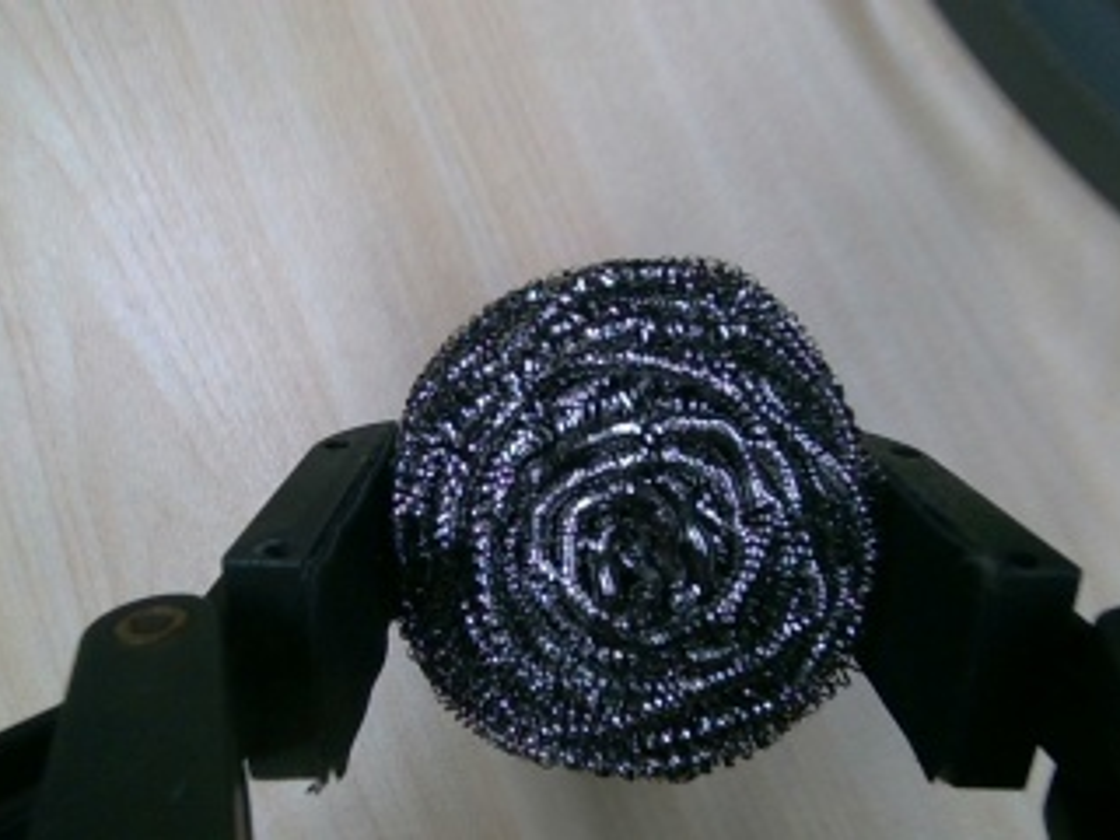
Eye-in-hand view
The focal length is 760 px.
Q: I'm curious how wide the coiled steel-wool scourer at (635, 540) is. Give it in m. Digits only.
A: 0.044
